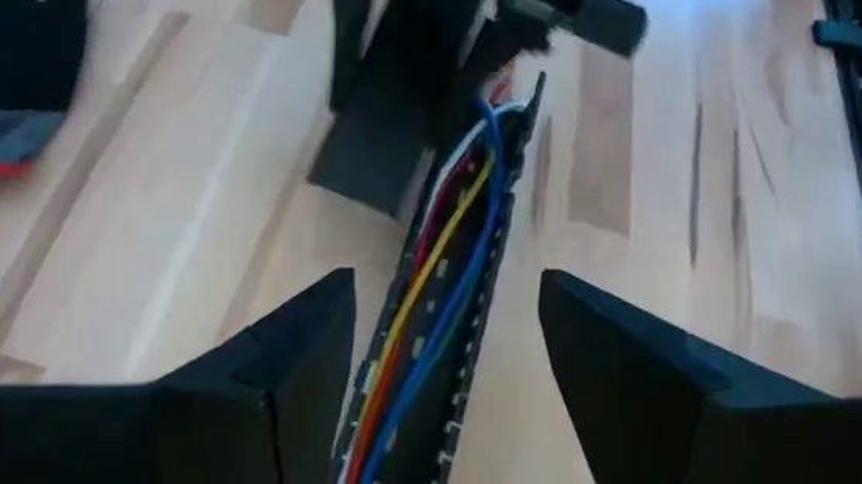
**vertical offset of the plate at <398, 96> from the tool axis in the gripper's own frame? A rough figure will do.**
0.02 m up

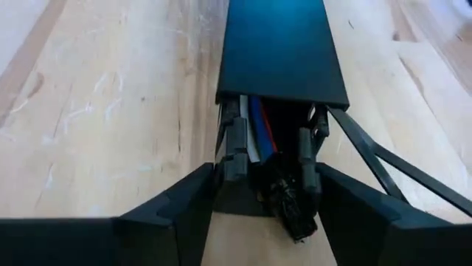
**vertical offset of the flat lid at <280, 44> from the tool axis in the gripper's own frame? A rough figure will do.**
0.06 m up

